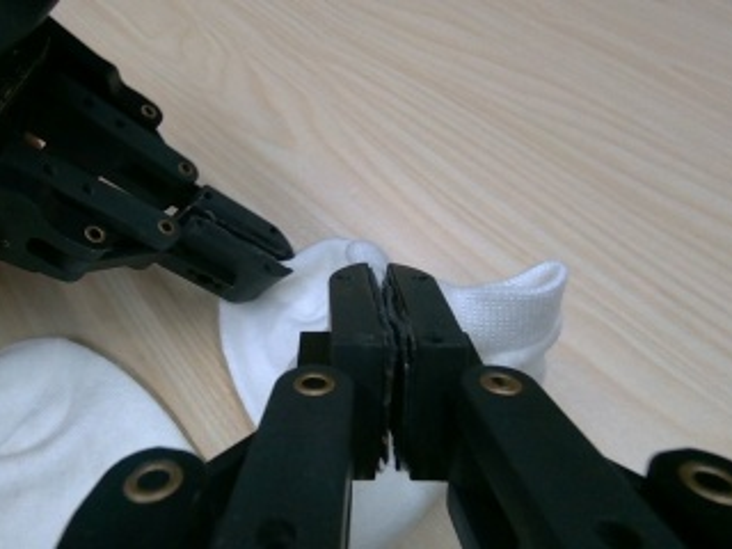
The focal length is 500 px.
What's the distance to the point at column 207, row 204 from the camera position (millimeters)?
Somewhere near 158 millimeters.
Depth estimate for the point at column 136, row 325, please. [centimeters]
Close to 17.9 centimeters.
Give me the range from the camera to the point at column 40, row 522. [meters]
Around 0.143 meters.
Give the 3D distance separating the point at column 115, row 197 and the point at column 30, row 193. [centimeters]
Best guess: 2.1 centimeters.
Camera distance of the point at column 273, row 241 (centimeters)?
About 17.4 centimeters.
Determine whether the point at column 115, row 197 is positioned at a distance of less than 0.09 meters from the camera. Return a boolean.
False
